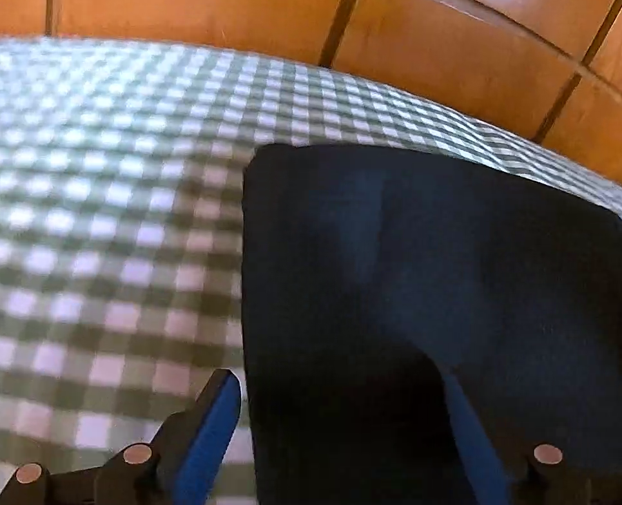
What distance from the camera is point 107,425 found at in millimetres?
134

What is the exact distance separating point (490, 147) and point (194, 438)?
0.471 metres

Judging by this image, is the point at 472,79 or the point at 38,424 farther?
the point at 472,79

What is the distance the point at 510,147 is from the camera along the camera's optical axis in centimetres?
45.0

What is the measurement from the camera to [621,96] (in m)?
0.513

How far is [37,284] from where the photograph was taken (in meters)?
0.168

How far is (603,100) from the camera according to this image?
522 millimetres

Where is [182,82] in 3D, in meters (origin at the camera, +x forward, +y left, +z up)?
(0.342, 0.125, 0.163)

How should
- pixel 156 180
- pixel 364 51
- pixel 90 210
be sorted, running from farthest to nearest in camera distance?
pixel 364 51 > pixel 156 180 > pixel 90 210

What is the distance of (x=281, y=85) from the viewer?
1.250 feet

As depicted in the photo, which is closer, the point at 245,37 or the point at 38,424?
the point at 38,424

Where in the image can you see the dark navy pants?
(452, 308)

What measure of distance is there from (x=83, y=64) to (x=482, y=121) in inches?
20.19

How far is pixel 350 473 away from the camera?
0.125 meters

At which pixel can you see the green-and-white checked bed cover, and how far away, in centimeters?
(27,231), 18.7 centimeters

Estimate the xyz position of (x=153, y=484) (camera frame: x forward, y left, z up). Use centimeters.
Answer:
(6.8, 3.4, -4.8)

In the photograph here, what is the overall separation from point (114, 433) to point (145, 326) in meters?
0.054

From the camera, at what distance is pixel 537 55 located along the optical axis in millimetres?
475

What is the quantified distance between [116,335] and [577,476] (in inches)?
7.07
